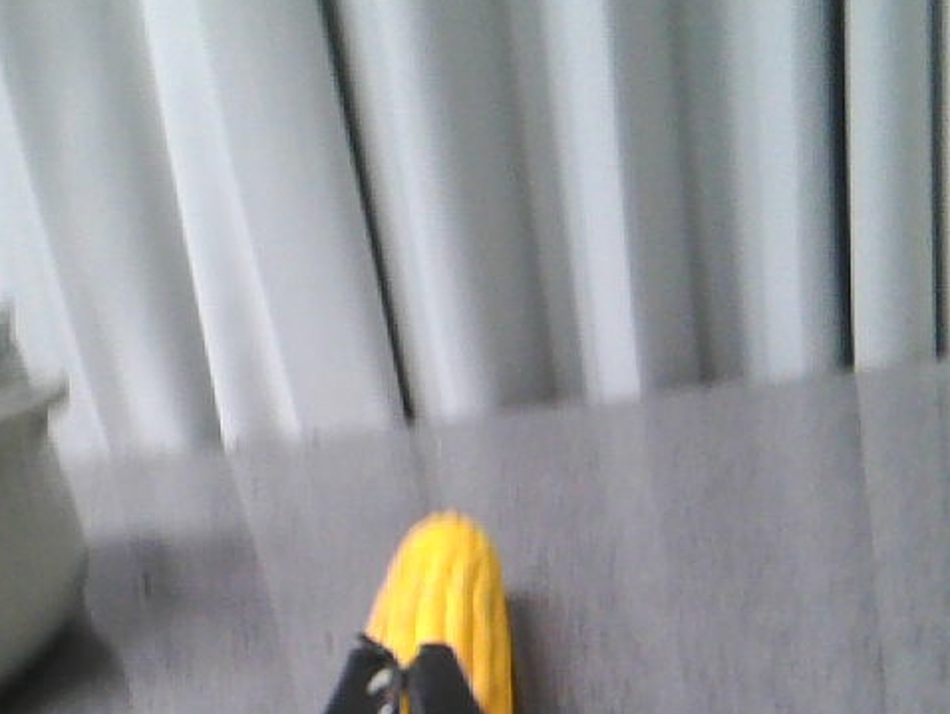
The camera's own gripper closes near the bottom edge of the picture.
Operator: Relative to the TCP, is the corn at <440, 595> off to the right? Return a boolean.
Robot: True
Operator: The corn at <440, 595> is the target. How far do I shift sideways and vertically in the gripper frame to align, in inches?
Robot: right: 1 and down: 3
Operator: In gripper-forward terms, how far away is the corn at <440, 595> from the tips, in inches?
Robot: 7
